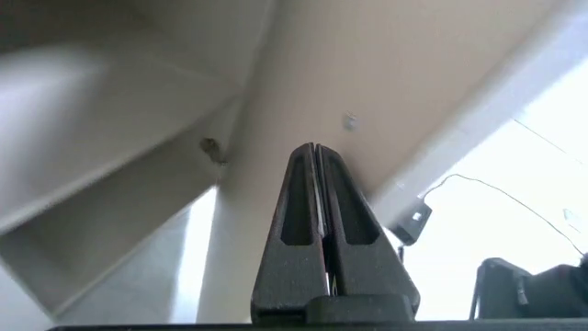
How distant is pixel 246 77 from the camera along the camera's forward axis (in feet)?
1.591

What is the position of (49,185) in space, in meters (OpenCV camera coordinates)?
(-0.245, 0.016, 0.299)

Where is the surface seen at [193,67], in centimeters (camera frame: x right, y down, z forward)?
(-16.1, -16.5, 48.6)

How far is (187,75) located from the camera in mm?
471

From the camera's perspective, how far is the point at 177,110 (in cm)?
42.3

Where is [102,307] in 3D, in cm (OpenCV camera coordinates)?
(-36.3, 26.4, 56.8)

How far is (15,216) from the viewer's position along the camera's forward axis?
273 millimetres

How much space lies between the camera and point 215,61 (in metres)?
0.490

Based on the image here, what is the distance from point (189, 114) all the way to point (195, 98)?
35mm

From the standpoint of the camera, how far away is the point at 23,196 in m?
0.284

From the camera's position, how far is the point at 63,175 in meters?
0.309

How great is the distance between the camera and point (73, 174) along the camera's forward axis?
0.313 meters

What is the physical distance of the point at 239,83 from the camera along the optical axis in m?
0.500

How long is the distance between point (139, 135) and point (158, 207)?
10.24 inches
